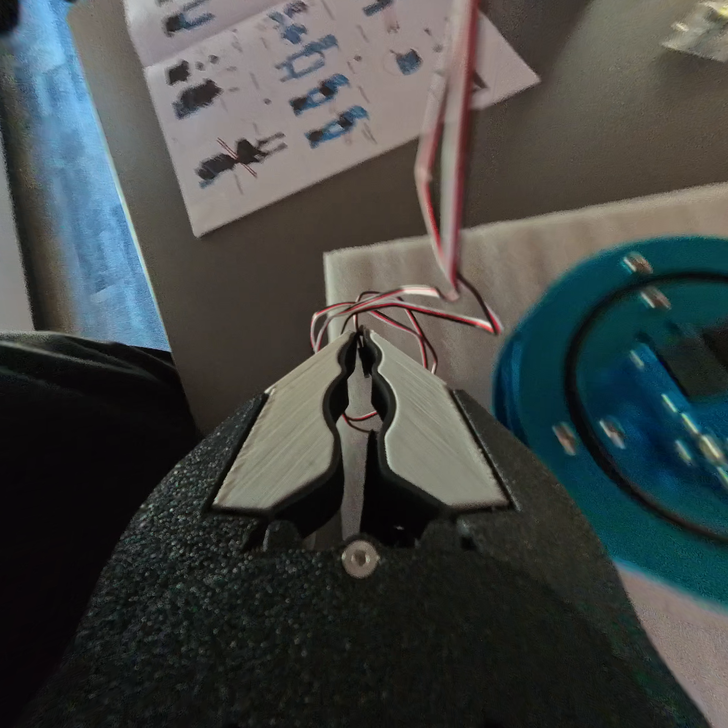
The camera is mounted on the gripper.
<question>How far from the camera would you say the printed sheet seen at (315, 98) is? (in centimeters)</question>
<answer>25.6 centimeters</answer>
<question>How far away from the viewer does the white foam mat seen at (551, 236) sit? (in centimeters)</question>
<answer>19.6 centimeters</answer>
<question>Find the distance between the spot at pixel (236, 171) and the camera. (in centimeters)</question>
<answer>24.8 centimeters</answer>
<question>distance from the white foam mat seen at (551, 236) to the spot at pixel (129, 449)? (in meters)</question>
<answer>0.264 meters</answer>
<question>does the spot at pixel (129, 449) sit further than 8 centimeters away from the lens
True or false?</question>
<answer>true</answer>
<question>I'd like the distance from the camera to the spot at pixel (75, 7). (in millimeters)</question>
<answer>340 millimeters</answer>
